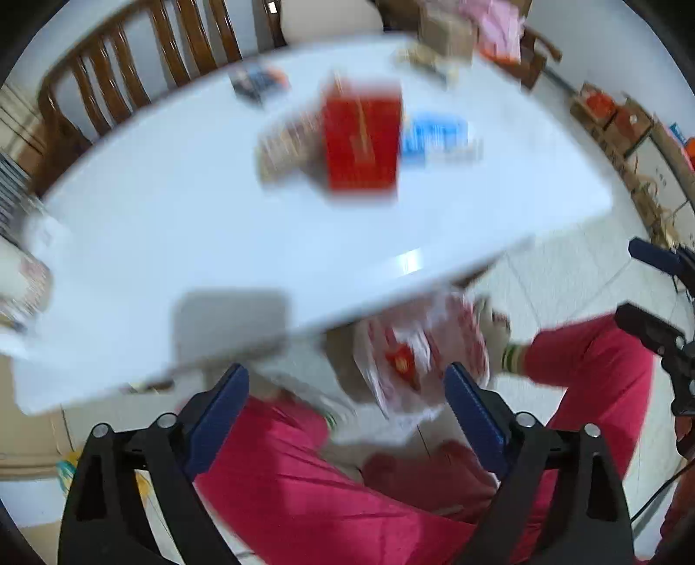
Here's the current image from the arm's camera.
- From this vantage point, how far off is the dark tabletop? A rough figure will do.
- Can't see any dark tabletop
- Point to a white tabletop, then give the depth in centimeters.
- (217,226), 22 centimetres
